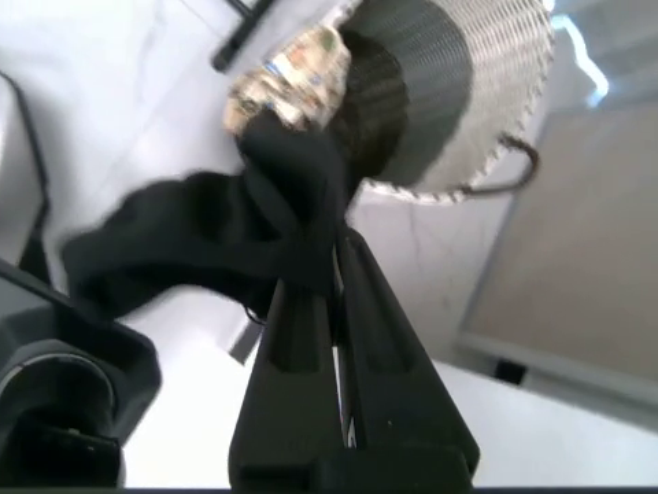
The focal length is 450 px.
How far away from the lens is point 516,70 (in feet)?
2.61

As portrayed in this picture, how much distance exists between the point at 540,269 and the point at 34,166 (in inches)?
46.58

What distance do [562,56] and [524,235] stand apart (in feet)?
2.16

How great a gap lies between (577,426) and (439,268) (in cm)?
81.9

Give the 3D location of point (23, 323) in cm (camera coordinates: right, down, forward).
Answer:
(-24.8, 6.2, 33.4)

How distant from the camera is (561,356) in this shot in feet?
3.56

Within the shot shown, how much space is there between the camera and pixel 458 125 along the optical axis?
2.750 ft

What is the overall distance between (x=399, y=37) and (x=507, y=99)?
0.26m

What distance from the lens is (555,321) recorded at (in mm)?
1136

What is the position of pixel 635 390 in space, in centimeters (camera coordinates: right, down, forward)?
(62.9, 29.6, 96.6)

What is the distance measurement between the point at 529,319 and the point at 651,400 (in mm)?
300

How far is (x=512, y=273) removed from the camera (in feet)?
4.20

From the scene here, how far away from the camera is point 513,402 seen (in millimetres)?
492

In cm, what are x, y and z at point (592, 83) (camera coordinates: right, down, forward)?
(90.2, -56.4, 159.9)

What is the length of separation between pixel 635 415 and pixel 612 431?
717 mm

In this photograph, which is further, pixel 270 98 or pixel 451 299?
pixel 451 299

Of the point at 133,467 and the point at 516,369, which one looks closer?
the point at 133,467

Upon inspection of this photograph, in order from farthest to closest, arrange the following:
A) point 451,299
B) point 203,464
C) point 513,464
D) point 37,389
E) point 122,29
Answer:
point 451,299 → point 203,464 → point 122,29 → point 513,464 → point 37,389

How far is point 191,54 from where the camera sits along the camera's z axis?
34.84 inches

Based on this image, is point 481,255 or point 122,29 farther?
point 481,255

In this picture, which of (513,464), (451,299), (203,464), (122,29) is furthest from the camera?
(451,299)

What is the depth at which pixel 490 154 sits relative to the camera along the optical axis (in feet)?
2.26

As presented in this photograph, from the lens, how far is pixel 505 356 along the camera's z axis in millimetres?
1173
